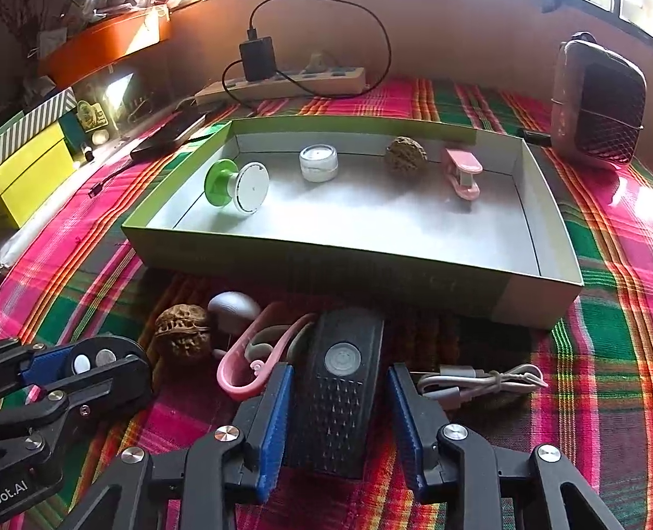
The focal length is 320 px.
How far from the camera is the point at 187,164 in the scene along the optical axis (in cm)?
21.1

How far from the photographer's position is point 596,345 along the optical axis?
11.6 centimetres

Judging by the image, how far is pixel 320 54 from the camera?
1.316ft

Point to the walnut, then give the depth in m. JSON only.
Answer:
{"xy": [183, 331], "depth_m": 0.123}

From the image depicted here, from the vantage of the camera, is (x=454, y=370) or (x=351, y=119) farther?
(x=351, y=119)

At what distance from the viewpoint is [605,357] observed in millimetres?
111

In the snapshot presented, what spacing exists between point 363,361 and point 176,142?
0.319 metres

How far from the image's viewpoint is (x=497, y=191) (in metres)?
0.204

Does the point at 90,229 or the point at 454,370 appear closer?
the point at 454,370

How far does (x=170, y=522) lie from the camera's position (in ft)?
0.285

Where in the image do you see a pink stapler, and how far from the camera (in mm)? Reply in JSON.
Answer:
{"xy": [464, 172], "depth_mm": 186}

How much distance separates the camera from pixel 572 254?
0.115 meters

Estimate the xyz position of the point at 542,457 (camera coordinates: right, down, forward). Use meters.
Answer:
(0.055, 0.047, 0.056)

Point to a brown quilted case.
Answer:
(599, 110)

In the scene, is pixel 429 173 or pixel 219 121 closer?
pixel 429 173

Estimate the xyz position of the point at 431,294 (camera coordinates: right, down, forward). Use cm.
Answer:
(4.5, 1.2, 13.2)

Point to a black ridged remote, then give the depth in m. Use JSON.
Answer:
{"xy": [339, 385], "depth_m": 0.102}

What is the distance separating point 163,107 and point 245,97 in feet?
0.757

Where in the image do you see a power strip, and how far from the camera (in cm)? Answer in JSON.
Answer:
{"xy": [282, 83], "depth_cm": 39.2}

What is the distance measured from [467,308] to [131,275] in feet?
0.656

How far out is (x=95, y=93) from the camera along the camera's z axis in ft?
1.265

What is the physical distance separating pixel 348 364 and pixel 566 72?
317 millimetres

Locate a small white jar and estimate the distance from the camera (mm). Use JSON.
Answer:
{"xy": [319, 163], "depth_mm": 215}
